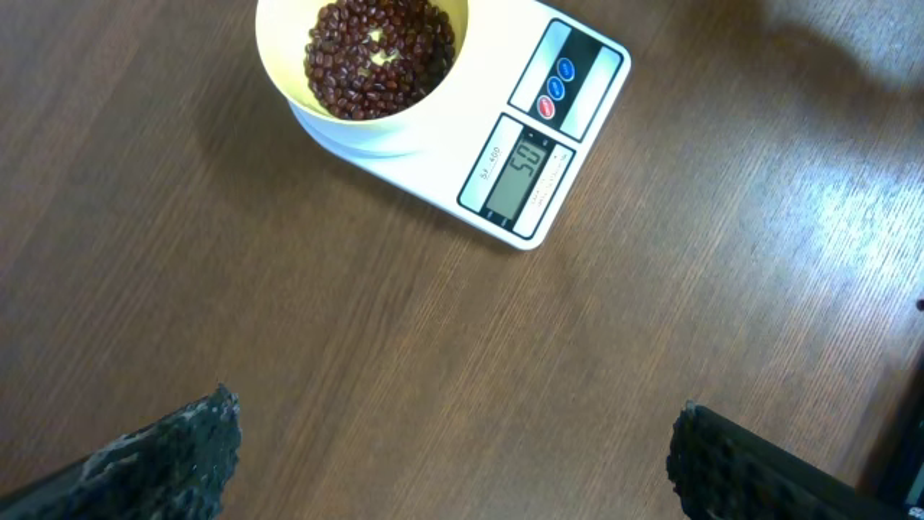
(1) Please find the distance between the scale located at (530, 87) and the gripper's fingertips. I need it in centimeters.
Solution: 26.3 cm
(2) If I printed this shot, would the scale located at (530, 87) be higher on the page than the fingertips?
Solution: Yes
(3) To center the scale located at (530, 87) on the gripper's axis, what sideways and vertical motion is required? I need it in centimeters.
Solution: Right by 4.4 cm / up by 3.9 cm
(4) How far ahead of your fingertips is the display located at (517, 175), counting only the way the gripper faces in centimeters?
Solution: 22.9 cm
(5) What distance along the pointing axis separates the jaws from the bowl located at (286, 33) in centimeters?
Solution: 22.9 cm
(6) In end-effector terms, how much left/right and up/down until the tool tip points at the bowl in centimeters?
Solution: Left by 10.2 cm / up by 7.1 cm
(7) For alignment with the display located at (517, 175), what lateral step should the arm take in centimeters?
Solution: Right by 3.6 cm
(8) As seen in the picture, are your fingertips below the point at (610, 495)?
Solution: No
